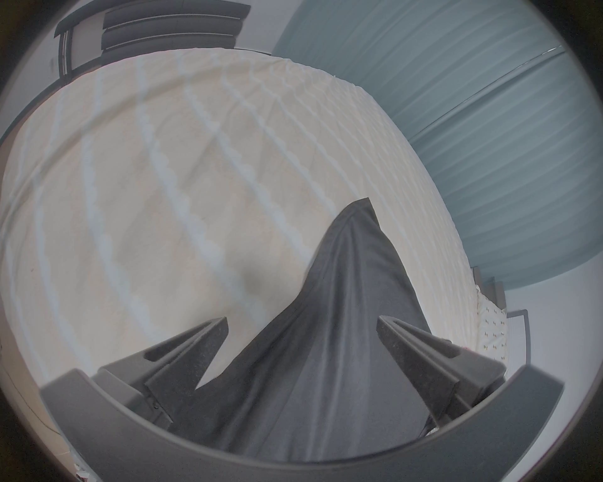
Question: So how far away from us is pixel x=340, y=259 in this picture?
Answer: 18.8 centimeters

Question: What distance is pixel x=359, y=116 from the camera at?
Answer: 43.4 centimeters

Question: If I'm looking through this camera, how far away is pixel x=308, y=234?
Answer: 18.3 centimeters

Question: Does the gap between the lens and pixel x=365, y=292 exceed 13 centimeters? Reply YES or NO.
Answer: YES

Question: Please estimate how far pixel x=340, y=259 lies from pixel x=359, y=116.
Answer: 51.4 centimeters

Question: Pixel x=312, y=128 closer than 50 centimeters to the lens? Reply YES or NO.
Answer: YES

